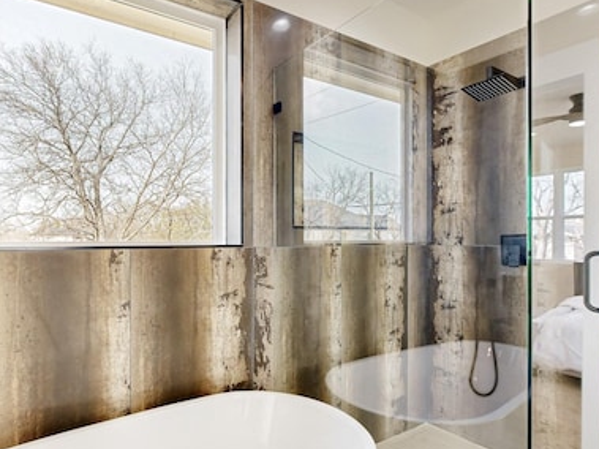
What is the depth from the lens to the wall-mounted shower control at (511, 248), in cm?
205.5
